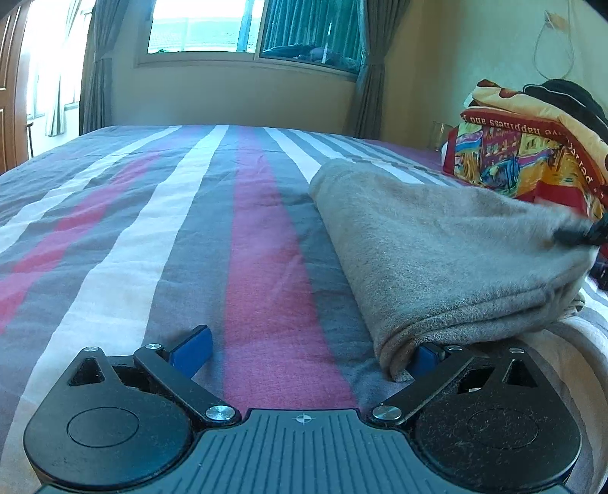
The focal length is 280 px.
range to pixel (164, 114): 62.0 in
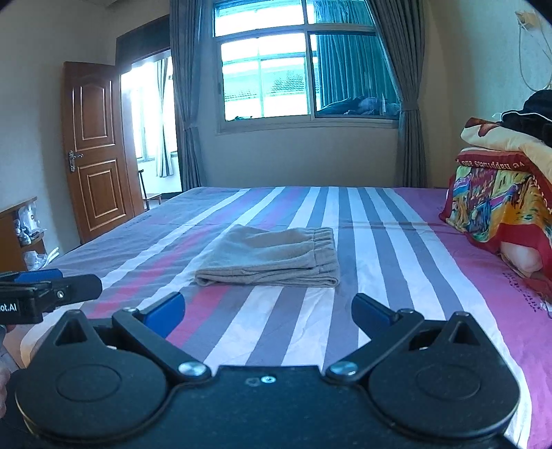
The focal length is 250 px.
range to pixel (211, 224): 37.4 in
